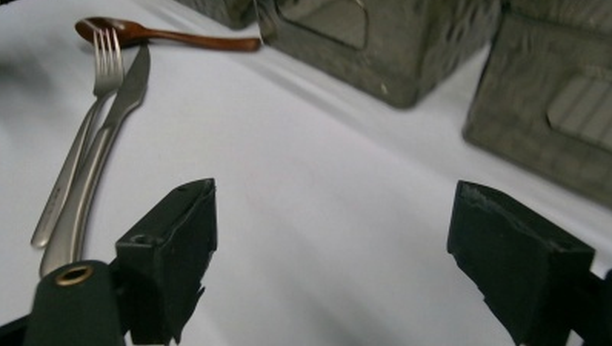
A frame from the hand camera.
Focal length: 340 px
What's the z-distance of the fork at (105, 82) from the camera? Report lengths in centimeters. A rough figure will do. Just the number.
27
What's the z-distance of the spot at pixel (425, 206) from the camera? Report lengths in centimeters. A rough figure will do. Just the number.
17
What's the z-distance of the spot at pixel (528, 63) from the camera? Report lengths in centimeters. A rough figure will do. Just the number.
15
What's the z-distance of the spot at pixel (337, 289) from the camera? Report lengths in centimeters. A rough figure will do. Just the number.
15
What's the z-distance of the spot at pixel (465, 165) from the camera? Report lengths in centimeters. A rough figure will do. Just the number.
18
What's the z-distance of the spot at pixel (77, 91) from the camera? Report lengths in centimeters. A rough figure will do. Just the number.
27
